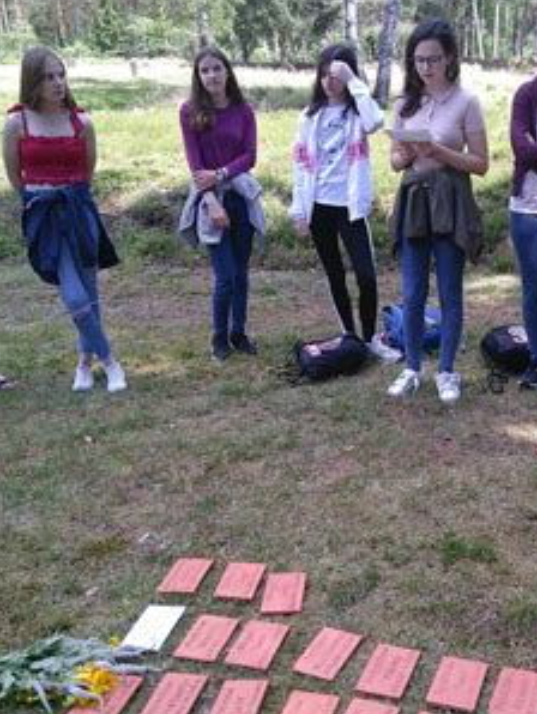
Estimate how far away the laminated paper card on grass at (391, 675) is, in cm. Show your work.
Opposite edges: (398, 646), (376, 697)
Real span ≈ 17.1 cm
Span in the image = sqrt((398 - 376)^2 + (697 - 646)^2) = 56 px
Focal length ≈ 850 px
Distance = focal length * real span / span in the image = 850 * 17.1 / 56 = 259.6 cm
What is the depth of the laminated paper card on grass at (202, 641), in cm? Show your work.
Opposite edges: (174, 655), (237, 619)
Real span ≈ 24.1 cm
Span in the image = sqrt((237 - 174)^2 + (655 - 619)^2) = 73 px
Distance = focal length * real span / span in the image = 850 * 24.1 / 73 = 280.6 cm
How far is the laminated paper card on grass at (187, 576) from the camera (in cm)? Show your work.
Opposite edges: (157, 592), (212, 561)
Real span ≈ 23.2 cm
Span in the image = sqrt((212 - 157)^2 + (592 - 561)^2) = 63 px
Distance = focal length * real span / span in the image = 850 * 23.2 / 63 = 313.0 cm
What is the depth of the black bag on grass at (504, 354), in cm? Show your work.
Opposite edges: (502, 324), (502, 391)
Real span ≈ 38.8 cm
Span in the image = 391 - 324 = 67 px
Distance = focal length * real span / span in the image = 850 * 38.8 / 67 = 492.2 cm
